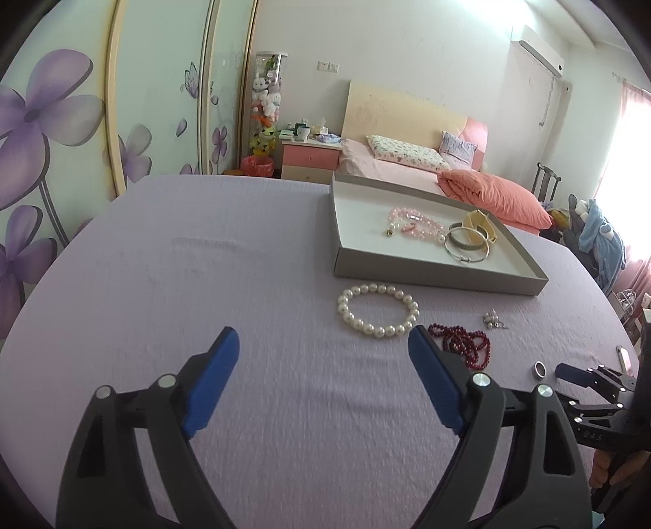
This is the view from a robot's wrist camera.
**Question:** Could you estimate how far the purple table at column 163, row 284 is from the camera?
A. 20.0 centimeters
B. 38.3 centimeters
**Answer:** A

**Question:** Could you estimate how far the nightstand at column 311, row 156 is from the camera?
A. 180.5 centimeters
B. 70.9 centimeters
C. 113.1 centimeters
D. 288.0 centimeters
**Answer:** A

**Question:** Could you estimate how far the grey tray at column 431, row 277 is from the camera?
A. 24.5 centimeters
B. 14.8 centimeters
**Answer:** A

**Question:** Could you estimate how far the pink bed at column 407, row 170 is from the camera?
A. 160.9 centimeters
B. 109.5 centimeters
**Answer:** A

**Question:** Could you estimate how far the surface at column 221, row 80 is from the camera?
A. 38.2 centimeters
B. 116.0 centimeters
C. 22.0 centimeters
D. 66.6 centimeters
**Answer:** B

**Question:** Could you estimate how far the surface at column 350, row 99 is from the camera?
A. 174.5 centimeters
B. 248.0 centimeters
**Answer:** A

